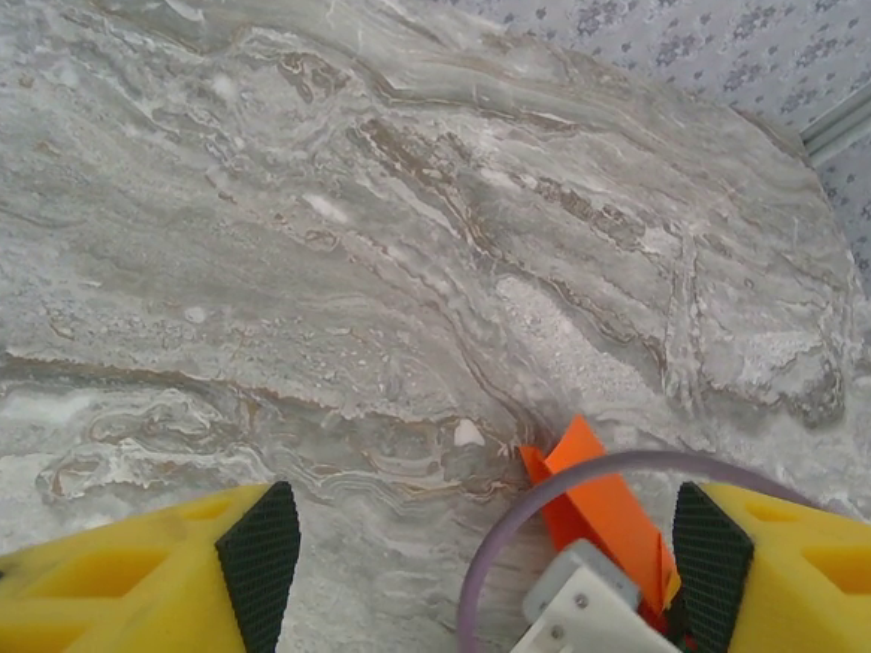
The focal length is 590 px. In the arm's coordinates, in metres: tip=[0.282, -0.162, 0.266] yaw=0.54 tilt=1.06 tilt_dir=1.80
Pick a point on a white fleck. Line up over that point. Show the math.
White fleck: pixel (468, 435)
Going straight down, the gripper lands at: (242, 595)
Offset right in the picture ≈ 0.121 m
Offset up in the picture ≈ 0.098 m
Picture right, in the arm's axes = (cos(yaw), sin(yaw)) = (cos(0.54), sin(0.54)) = (0.858, 0.514)
Picture up, in the arm's axes = (-sin(yaw), cos(yaw)) = (-0.514, 0.858)
Move = offset right × picture right + offset up × picture up = 0.121 × (0.858, 0.514) + 0.098 × (-0.514, 0.858) = (0.053, 0.146) m
Target = tip + move = (0.282, -0.162) + (0.053, 0.146) = (0.335, -0.016) m
Distance to move = √(0.053² + 0.146²) = 0.155 m
Lined up to begin with (within 0.02 m)? 0.155 ≥ 0.02, so no
